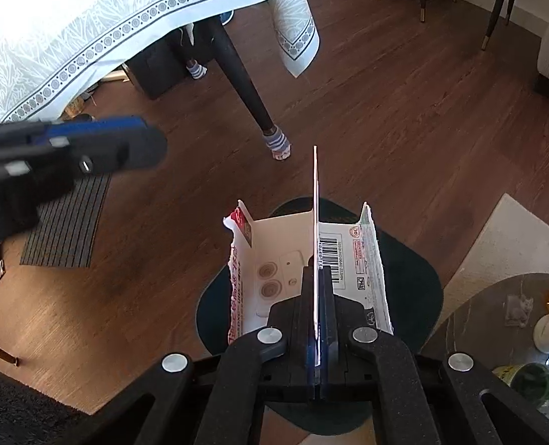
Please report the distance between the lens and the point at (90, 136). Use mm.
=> It's roughly 101 mm from the lens.
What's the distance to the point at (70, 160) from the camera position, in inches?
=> Roughly 3.6 in.
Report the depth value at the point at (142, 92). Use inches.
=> I'd estimate 41.5 in.
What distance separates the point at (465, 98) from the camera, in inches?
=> About 29.2 in from the camera.
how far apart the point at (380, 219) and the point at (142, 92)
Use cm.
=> Around 99.8 cm, point to point.
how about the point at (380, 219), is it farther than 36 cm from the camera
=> yep
